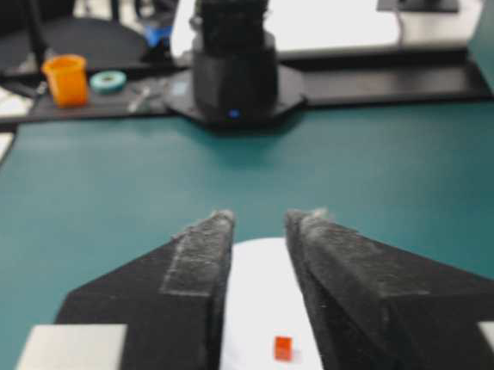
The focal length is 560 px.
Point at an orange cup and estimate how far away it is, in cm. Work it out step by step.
Location: (66, 80)
Opposite edges: (62, 55), (67, 107)
Size in the image = sqrt((67 - 62)^2 + (107 - 55)^2) = 52 px
True size ≈ 8.0 cm
Distance from the camera = focal length * true size / size in the image = 560 * 8.0 / 52 = 86.2 cm
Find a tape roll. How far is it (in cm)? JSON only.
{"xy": [108, 81], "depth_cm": 86.1}
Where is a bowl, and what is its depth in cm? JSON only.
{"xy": [262, 286], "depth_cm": 46.8}
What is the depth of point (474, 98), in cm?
77.6
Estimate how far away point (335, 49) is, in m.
0.91
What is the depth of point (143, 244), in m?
0.56
